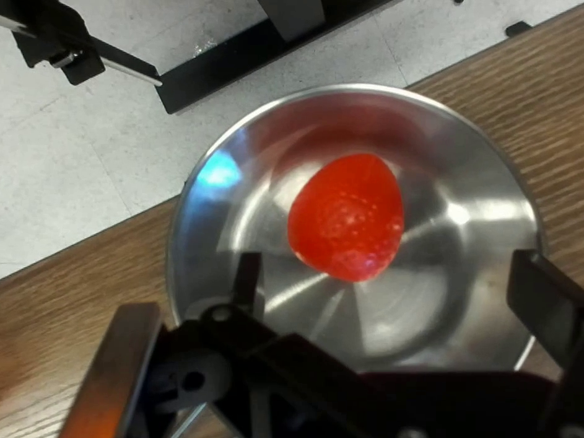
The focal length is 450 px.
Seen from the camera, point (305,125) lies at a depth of 17cm.
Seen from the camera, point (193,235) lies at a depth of 18cm.
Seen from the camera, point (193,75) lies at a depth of 85cm.
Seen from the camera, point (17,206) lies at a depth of 98cm.
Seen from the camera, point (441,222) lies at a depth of 18cm.
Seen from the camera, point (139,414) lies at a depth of 9cm.
